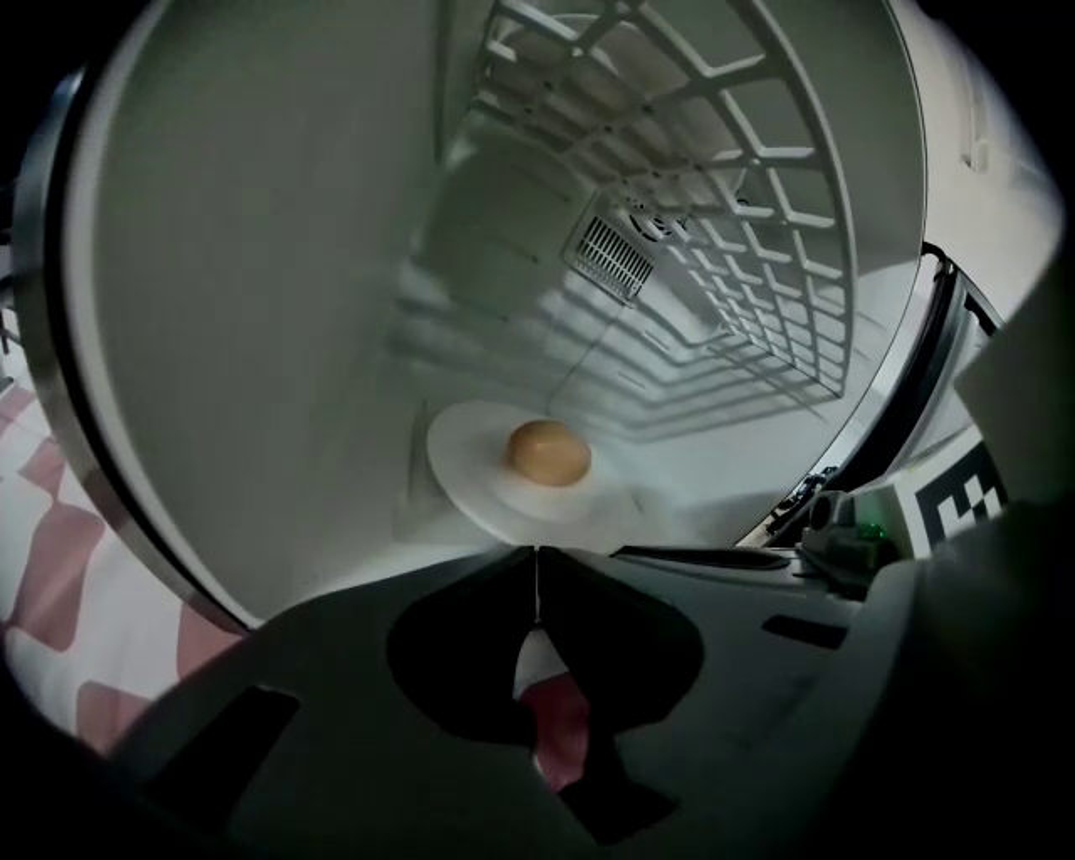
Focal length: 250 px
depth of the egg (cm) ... 15
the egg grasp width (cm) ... 5
